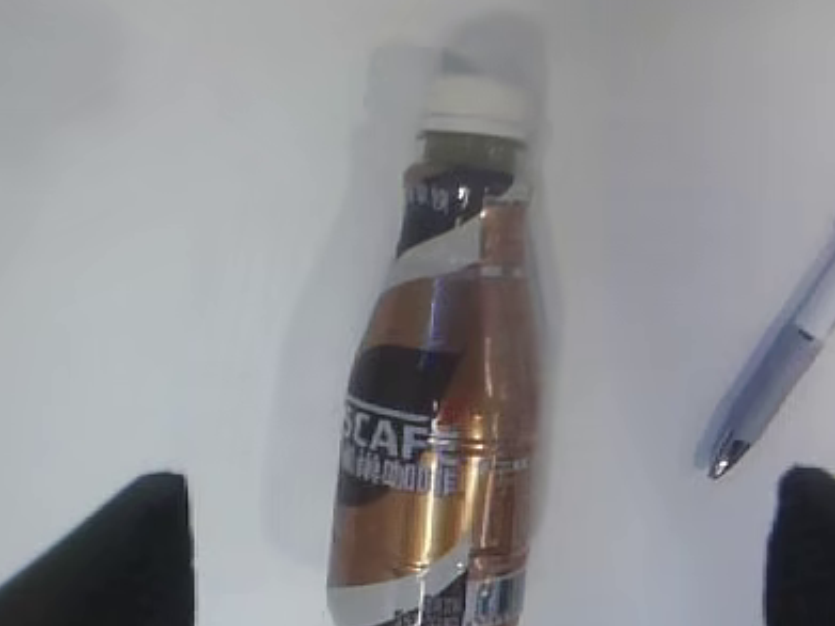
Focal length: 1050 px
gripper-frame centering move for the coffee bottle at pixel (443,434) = 0.8 centimeters left / 7.0 centimeters down
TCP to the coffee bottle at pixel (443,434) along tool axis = 14.6 centimeters
